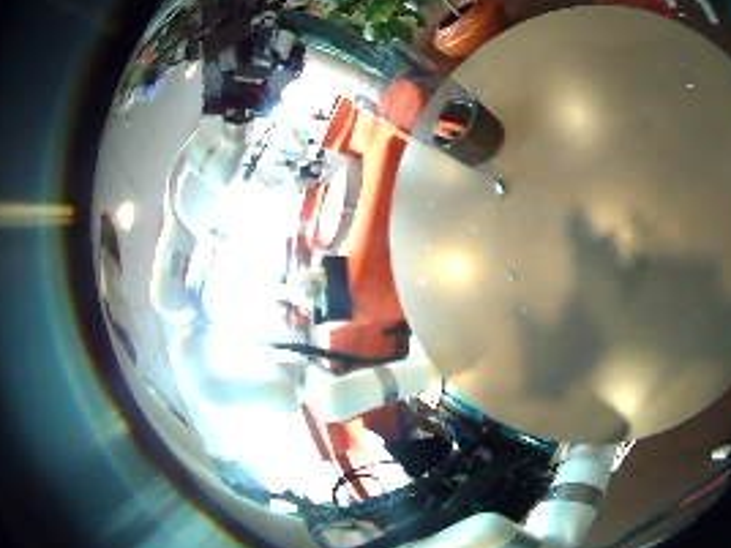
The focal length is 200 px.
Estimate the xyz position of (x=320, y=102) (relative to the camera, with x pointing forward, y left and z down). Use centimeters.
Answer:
(440.9, 162.6, -416.2)

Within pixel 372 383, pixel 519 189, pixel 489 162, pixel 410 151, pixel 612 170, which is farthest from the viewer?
pixel 410 151

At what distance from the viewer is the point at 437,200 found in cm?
41.3

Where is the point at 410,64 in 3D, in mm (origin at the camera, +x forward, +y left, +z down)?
(166, -25, -248)

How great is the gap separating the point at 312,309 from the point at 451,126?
4.369 ft

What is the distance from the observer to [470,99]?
207 millimetres

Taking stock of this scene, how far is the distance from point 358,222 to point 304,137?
515.8cm

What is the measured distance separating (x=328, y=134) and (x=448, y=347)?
3561mm

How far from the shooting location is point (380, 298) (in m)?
1.258

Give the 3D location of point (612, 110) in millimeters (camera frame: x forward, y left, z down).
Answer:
(69, -310, -213)

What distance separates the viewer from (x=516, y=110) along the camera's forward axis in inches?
8.49

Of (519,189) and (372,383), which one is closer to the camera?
(519,189)

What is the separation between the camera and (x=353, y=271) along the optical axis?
1.172m

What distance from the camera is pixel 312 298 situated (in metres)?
1.401

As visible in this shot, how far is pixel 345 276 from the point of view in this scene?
4.061 ft

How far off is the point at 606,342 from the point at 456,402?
40.9 centimetres

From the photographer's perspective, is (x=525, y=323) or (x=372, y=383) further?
(x=372, y=383)

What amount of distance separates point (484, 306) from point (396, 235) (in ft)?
1.059

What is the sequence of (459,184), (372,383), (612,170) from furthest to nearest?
(372,383) → (459,184) → (612,170)

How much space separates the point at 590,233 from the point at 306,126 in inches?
242.56

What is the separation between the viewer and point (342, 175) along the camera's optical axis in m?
2.248

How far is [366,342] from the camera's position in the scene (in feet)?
5.646
